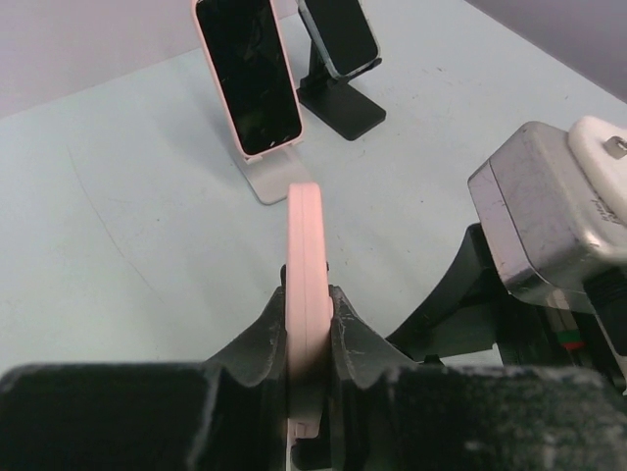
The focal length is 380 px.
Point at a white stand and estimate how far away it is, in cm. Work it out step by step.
Location: (270, 174)
Endpoints: (247, 182), (296, 154)
Size in pixels = sqrt((296 - 247)^2 + (182 - 154)^2) = 56 px
Real size ≈ 6.8 cm
Distance = focal length * real size / size in pixels = 380 * 6.8 / 56 = 46.1 cm
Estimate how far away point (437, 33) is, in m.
0.61
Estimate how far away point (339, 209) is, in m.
0.43
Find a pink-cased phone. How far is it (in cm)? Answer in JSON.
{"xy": [197, 25], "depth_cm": 32.8}
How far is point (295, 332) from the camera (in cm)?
10.4
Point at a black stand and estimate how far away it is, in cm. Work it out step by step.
Location: (345, 110)
Endpoints: (309, 74), (375, 126)
Size in pixels = sqrt((375 - 309)^2 + (126 - 74)^2) = 84 px
Real size ≈ 11.6 cm
Distance = focal length * real size / size in pixels = 380 * 11.6 / 84 = 52.5 cm
